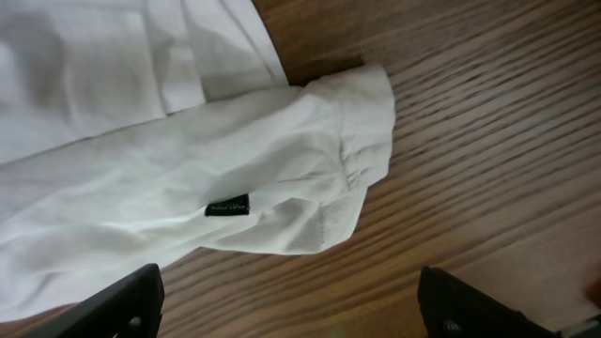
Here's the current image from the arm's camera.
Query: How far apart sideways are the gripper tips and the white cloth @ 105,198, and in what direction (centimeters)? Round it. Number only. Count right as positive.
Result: -7
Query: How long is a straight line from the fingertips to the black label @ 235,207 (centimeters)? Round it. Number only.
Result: 4
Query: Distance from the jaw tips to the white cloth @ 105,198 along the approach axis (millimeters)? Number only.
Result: 20
